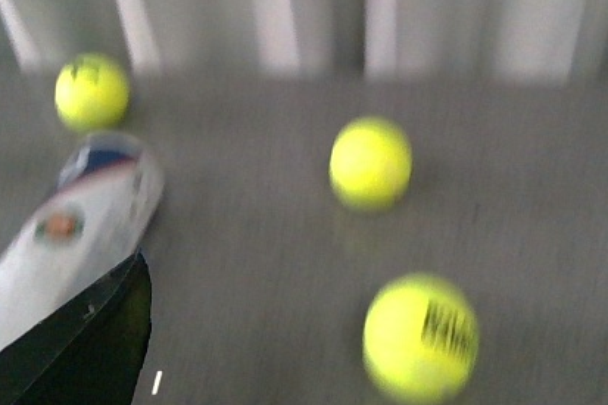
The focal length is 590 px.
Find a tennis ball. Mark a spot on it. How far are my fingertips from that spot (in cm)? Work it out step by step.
Where the fingertips would meet: pixel (383, 274), depth: about 10.0 cm
Tennis ball: pixel (420, 327), depth: about 32.6 cm
Ahead = object depth - fingertip depth = 32.6 - 10.0 = 22.6 cm
Right of the fingertips: about 3.8 cm
Down from the fingertips: about 8.0 cm
Distance = sqrt(ahead^2 + right^2 + down^2) = sqrt(22.6^2 + 3.8^2 + 8.0^2) = 24.3 cm
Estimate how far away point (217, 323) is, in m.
0.41
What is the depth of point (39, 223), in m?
0.38
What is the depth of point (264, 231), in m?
0.48
